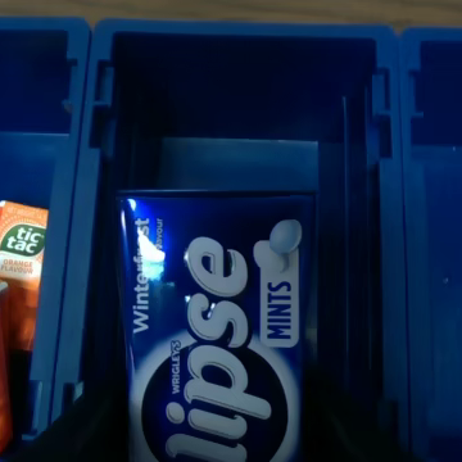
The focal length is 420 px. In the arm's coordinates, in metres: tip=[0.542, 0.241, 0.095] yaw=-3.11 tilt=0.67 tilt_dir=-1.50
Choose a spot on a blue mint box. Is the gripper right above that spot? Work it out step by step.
Blue mint box: pixel (217, 322)
Where the gripper would land: (227, 364)
Error right in the image ≈ -0.001 m
Error up in the image ≈ 0.011 m
Image right, in the arm's axes = (cos(yaw), sin(yaw)) = (cos(-3.11), sin(-3.11)) = (-1.000, -0.032)
Image up, in the arm's axes = (-sin(yaw), cos(yaw)) = (0.032, -1.000)
Move = error right × image right + error up × image up = -0.001 × (-1.000, -0.032) + 0.011 × (0.032, -1.000) = (0.001, -0.011) m
Target = tip + move = (0.542, 0.241) + (0.001, -0.011) = (0.543, 0.230) m
Distance to move = √(0.001² + (-0.011)²) = 0.011 m
Lined up (within 0.02 m)? 0.011 < 0.02, so yes
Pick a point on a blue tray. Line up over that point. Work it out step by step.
Blue tray: pixel (90, 193)
Where the gripper would land: (227, 364)
Error right in the image ≈ -0.043 m
Error up in the image ≈ 0.047 m
Image right, in the arm's axes = (cos(yaw), sin(yaw)) = (cos(-3.11), sin(-3.11)) = (-1.000, -0.032)
Image up, in the arm's axes = (-sin(yaw), cos(yaw)) = (0.032, -1.000)
Move = error right × image right + error up × image up = -0.043 × (-1.000, -0.032) + 0.047 × (0.032, -1.000) = (0.045, -0.046) m
Target = tip + move = (0.542, 0.241) + (0.045, -0.046) = (0.587, 0.195) m
Distance to move = √(0.045² + (-0.046)²) = 0.064 m
Lined up already (within 0.02 m)? 0.064 ≥ 0.02, so no
